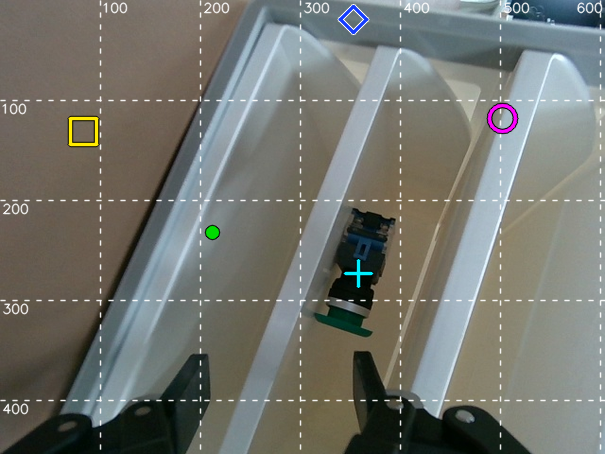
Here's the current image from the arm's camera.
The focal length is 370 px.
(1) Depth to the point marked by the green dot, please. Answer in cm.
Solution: 20.1 centimeters
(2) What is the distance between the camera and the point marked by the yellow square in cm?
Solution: 14.1 centimeters
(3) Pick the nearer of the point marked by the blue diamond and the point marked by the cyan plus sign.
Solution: The point marked by the blue diamond
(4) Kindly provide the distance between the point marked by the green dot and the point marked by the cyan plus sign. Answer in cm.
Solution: 9.6 centimeters
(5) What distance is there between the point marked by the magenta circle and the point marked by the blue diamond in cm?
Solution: 8.8 centimeters
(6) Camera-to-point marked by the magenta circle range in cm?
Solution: 16.4 centimeters
